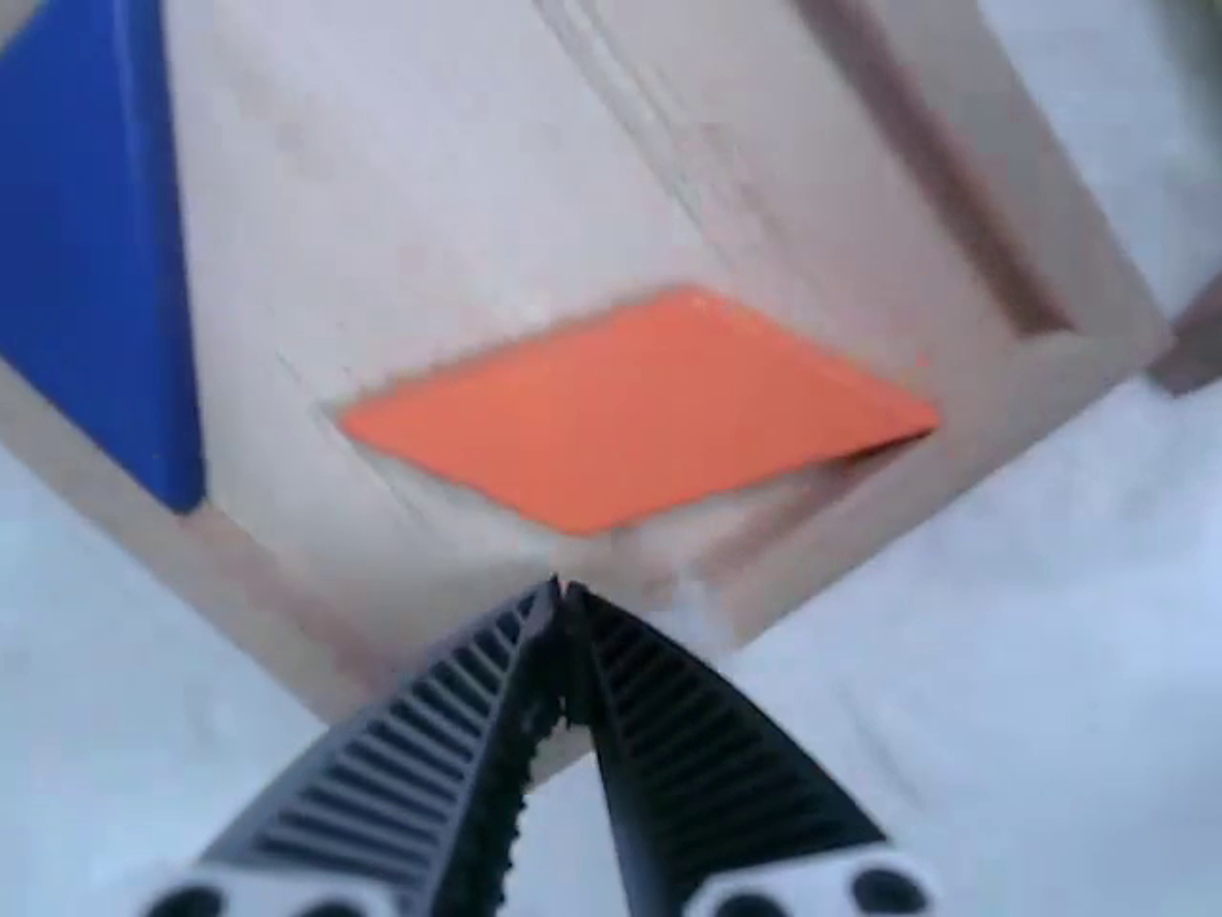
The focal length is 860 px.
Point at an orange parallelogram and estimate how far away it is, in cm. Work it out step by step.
Pixel: (640, 404)
Endpoints: (605, 310), (665, 509)
Size in the image = sqrt((665 - 605)^2 + (509 - 310)^2) = 208 px
Physical size: about 3.0 cm
Distance from the camera = focal length * physical size / size in the image = 860 * 3.0 / 208 = 12.4 cm
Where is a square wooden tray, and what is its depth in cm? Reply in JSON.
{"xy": [955, 170], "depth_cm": 10.8}
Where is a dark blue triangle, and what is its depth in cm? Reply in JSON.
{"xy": [94, 232], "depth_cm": 11.0}
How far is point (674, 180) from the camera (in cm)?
11.0
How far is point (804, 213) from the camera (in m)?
0.11
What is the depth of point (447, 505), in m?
0.13
